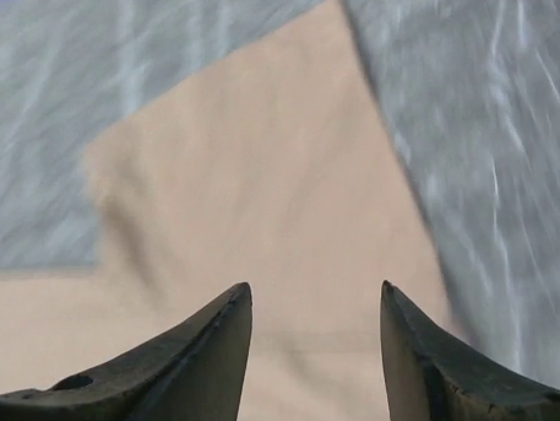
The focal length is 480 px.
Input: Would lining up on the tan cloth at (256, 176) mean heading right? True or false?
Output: false
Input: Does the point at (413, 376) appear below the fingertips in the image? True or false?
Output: true
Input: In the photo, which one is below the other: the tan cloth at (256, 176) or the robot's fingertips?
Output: the robot's fingertips
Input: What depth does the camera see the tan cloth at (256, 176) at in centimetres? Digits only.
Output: 27.2
